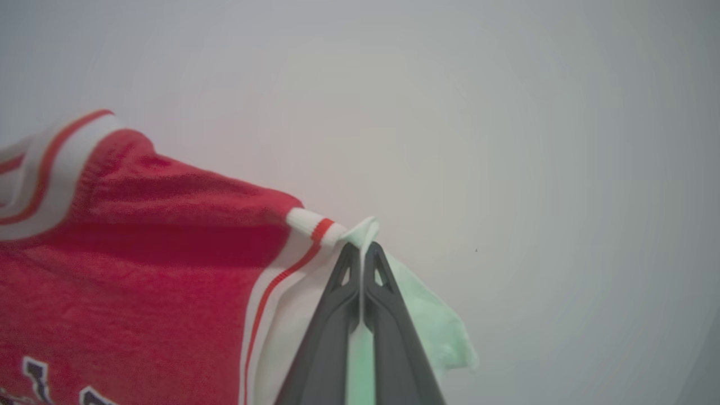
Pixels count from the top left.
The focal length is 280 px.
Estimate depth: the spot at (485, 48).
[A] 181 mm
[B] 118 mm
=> A
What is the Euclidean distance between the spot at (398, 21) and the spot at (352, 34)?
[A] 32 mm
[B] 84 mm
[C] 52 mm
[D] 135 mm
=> A
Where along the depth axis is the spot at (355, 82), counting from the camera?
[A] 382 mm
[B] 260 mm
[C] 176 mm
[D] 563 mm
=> C
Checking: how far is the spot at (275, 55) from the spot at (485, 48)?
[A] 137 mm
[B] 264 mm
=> A
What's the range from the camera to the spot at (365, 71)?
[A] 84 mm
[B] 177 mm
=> B
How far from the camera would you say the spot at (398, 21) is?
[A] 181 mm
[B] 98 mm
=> A
